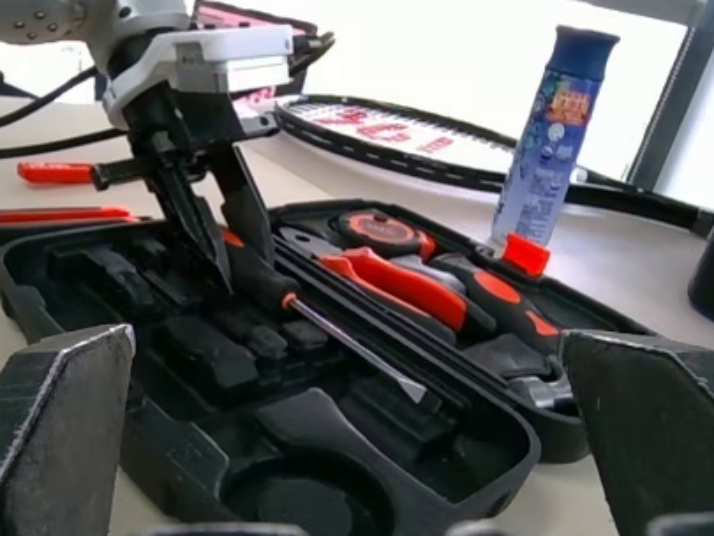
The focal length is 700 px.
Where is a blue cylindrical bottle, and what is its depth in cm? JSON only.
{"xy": [550, 141], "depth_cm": 49.8}
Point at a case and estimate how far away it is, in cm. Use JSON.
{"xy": [258, 420], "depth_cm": 26.7}
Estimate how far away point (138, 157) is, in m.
0.35
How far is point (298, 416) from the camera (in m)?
0.27
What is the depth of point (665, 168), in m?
0.78
